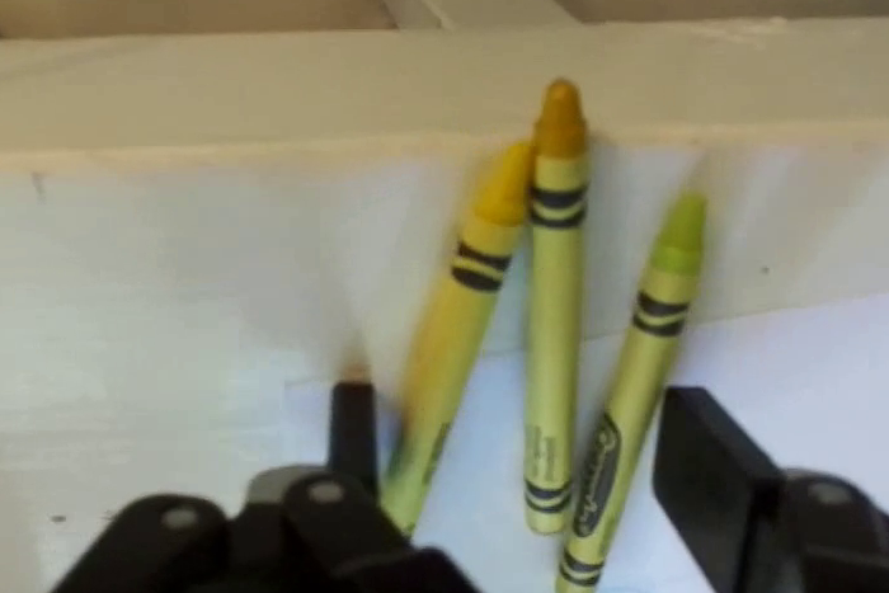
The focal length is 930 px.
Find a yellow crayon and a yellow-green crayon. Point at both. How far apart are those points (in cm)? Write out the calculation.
Yellow crayon: at (454, 326), depth ≈ 15.4 cm
Yellow-green crayon: at (635, 389), depth ≈ 16.4 cm
Offset across the image ≈ 3.5 cm
Depth offset = 16.4 - 15.4 = 1.0 cm
Straight-line distance = √(offset across the image² + depth offset²) = √(3.5² + 1.0²) = 3.6 cm
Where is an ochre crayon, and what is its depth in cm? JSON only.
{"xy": [556, 326], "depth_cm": 15.3}
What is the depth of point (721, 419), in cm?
14.8
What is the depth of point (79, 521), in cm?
17.5
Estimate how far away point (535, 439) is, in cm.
16.8
